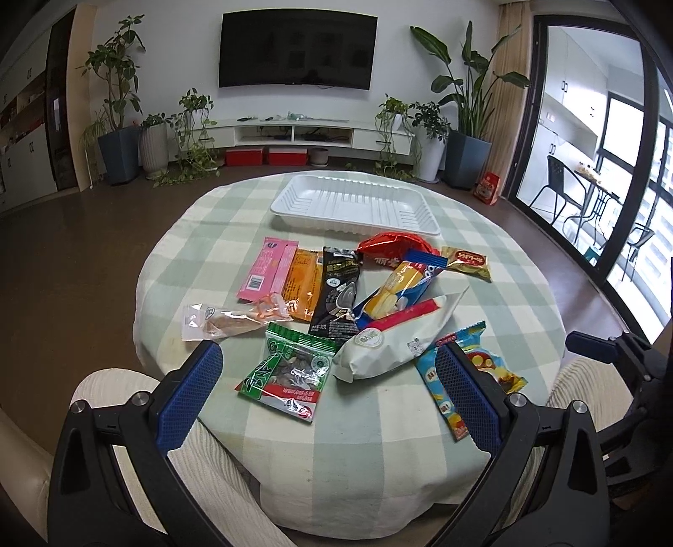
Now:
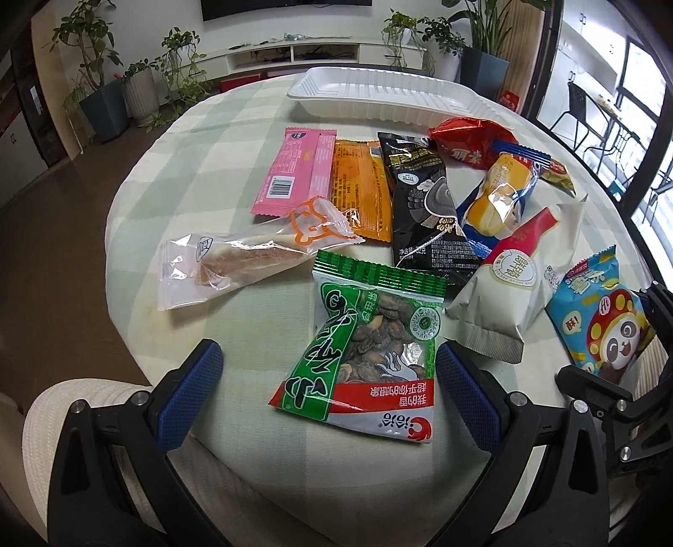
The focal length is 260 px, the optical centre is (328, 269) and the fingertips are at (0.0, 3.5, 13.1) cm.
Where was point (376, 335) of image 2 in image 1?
[291, 365]
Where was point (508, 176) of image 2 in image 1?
[399, 280]
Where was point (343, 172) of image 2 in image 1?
[293, 276]
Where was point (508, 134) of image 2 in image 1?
[420, 243]
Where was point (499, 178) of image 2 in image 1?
[392, 282]
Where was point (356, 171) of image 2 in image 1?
[302, 276]
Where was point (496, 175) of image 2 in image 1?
[391, 279]
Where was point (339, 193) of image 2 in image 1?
[287, 290]
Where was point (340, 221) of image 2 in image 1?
[283, 308]
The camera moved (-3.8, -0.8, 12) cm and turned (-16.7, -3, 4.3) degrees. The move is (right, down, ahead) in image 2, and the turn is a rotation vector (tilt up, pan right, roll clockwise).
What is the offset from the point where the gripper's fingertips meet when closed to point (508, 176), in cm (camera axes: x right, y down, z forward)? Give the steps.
Match in image 1: (399, 280)
Lens distortion: too large to triangulate
Depth by eye ~ 14.3 cm
Right of the camera ~ 12.8 cm
Down from the camera ~ -6.6 cm
From the fingertips = (right, down, depth) - fingertips = (12.8, -6.6, 14.3) - (0.0, 3.5, 13.1) = (12.8, -10.1, 1.2) cm
Between the fingers? no
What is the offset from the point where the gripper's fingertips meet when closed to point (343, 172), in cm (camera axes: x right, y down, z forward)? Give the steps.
Match in image 1: (293, 276)
Lens distortion: small
Without the rotation = (293, 276) rotated by (16.7, 3, -4.3) degrees = (304, 201)
Disparity in x = 304 - 343 = -39 px
Pixels from centre = 304 - 328 = -24 px
Depth = (focal length * move right - pixels from centre * move ahead) / disparity = (260 * (-3.8) - (-24) * 12) / (-39) = (-988 - (-288)) / (-39) = -700 / (-39) = 17.9 cm
Right of the camera ~ 1.1 cm
Down from the camera ~ -7.0 cm
From the fingertips = (right, down, depth) - fingertips = (1.1, -7.0, 17.9) - (0.0, 3.5, 13.1) = (1.1, -10.5, 4.8) cm
Between the fingers? no
